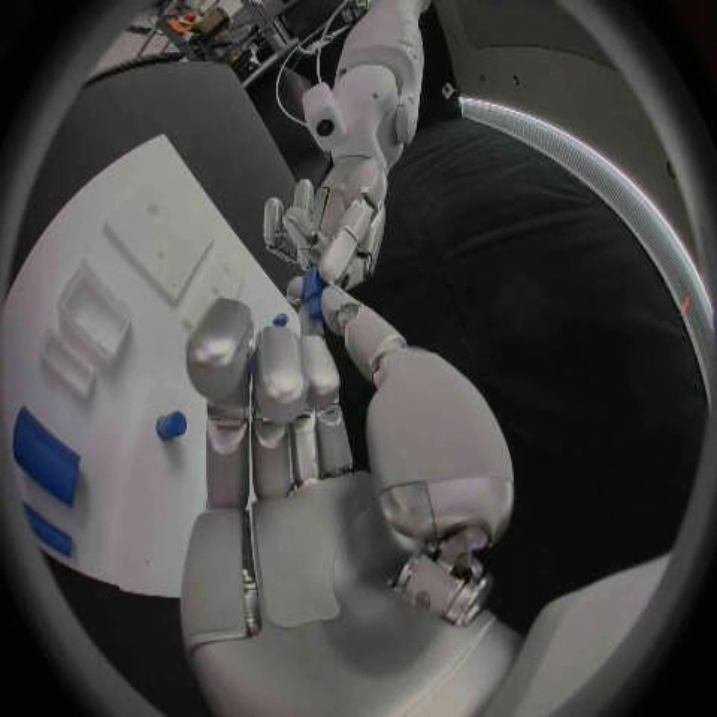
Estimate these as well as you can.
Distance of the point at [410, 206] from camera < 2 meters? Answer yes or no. Yes.
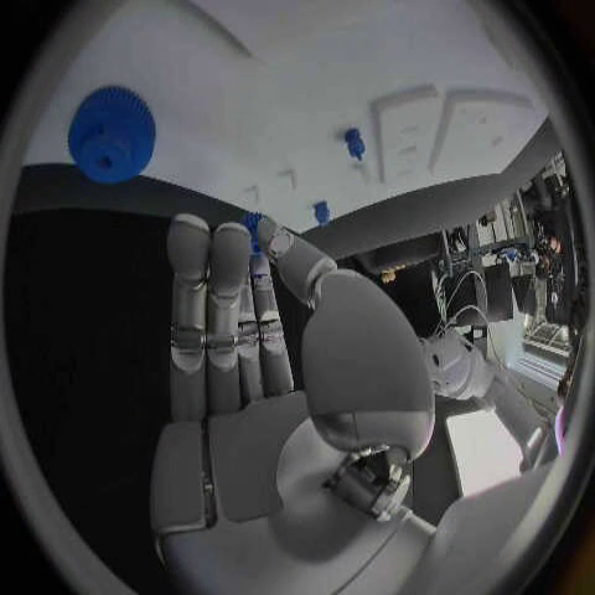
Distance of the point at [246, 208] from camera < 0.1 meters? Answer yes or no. No.
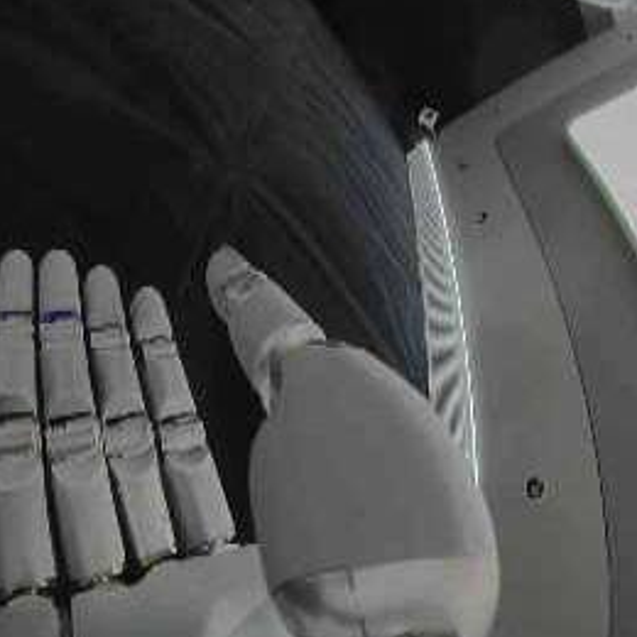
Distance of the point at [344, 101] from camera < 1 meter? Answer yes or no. No.
